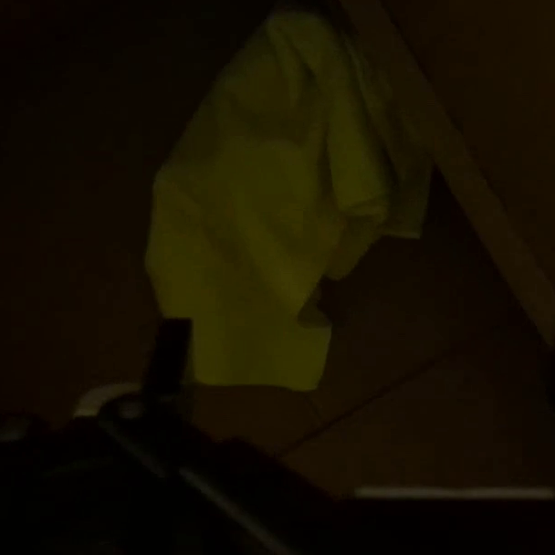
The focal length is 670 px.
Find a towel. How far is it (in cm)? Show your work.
Location: (254, 217)
Endpoints: (177, 143), (355, 264)
Apparent size = sqrt((355 - 177)^2 + (264 - 143)^2) = 215 px
Real size ≈ 12.1 cm
Depth = focal length * real size / apparent size = 670 * 12.1 / 215 = 37.7 cm
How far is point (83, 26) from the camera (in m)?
0.389
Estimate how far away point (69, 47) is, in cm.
39.1
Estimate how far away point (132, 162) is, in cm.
40.1
